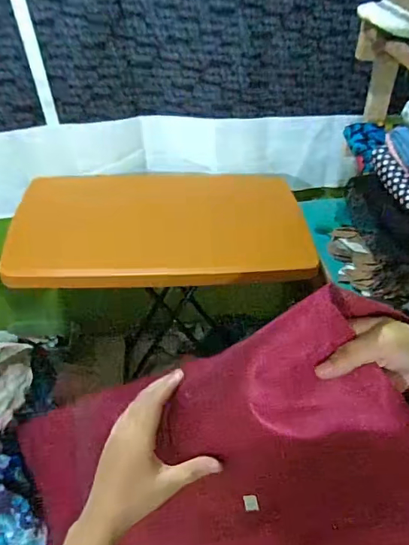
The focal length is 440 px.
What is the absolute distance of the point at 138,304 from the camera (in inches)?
70.66

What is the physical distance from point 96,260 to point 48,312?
2.266ft

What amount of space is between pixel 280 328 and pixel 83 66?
113.0cm

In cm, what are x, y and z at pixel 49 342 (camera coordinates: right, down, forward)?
(-57.0, 29.7, 176.1)

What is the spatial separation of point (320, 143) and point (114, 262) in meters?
0.736

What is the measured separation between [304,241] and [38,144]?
0.764 metres

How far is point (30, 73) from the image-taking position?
1.246 metres

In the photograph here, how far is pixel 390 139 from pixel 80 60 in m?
0.777

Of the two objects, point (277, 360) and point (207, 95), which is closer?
point (277, 360)

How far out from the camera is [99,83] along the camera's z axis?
4.220 ft

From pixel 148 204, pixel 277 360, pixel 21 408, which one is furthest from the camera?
pixel 148 204

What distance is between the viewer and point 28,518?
894 mm

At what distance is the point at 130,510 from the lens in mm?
344

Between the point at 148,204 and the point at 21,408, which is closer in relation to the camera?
the point at 21,408

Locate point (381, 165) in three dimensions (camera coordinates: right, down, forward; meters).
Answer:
(0.385, -0.212, 0.957)

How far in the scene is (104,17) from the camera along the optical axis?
47.89 inches

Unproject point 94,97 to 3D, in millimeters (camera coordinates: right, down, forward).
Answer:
(-263, -419, 1303)

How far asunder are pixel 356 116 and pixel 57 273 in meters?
0.954

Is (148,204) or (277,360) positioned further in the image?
(148,204)

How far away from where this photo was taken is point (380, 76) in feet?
4.204

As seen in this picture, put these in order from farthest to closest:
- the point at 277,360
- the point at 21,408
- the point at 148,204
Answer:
the point at 148,204 → the point at 21,408 → the point at 277,360

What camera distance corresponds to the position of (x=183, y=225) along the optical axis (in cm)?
124.7

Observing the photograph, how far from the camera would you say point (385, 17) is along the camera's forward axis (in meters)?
1.110
